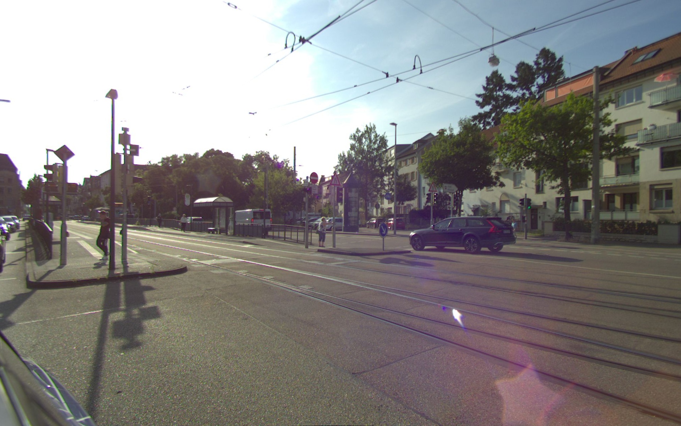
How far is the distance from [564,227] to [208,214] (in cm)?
5080

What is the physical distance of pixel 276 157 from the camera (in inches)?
2680

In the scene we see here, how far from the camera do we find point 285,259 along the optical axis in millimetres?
13006

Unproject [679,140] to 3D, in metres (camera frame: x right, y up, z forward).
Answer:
(23.86, 4.80, 24.53)

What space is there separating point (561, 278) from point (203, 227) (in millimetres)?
30137

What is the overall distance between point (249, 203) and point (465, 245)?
47.8m

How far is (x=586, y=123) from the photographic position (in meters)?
24.1

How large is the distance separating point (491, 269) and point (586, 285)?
253 cm

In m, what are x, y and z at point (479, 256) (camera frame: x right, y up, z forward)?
(5.34, -1.62, 13.15)

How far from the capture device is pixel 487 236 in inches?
559

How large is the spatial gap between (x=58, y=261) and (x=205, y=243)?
31.6 feet

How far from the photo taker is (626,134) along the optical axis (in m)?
29.9

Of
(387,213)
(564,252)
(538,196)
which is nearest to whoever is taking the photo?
(564,252)

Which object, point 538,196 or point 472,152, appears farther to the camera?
point 538,196

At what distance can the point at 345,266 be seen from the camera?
10943 mm

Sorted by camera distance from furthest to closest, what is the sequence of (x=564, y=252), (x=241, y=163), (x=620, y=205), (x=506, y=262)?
1. (x=241, y=163)
2. (x=620, y=205)
3. (x=564, y=252)
4. (x=506, y=262)

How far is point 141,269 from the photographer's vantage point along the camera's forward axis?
923 cm

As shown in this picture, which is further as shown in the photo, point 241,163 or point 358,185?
point 241,163

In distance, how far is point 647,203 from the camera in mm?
26349

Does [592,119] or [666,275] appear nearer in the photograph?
[666,275]

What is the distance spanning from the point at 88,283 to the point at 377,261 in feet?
27.0

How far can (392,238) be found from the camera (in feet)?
82.5

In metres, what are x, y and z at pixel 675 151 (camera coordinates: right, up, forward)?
(23.88, 4.09, 24.86)
